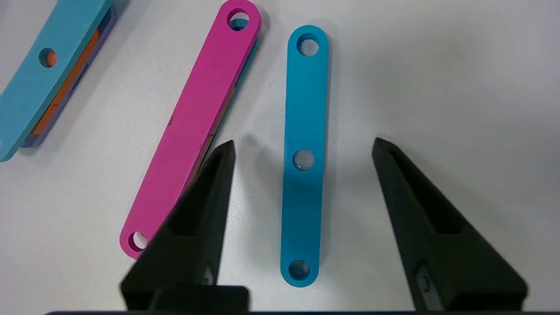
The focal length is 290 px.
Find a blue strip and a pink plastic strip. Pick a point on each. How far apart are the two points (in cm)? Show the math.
Blue strip: pixel (308, 68), depth ≈ 12.5 cm
Pink plastic strip: pixel (201, 106), depth ≈ 12.7 cm
Difference across the image ≈ 5.0 cm
Depth difference = 12.7 − 12.5 = 0.2 cm
Total distance = √(difference across the image² + depth difference²) = √(5.0² + 0.2²) = 5.0 cm
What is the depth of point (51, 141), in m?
0.15
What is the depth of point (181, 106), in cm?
12.8
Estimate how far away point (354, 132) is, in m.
0.13
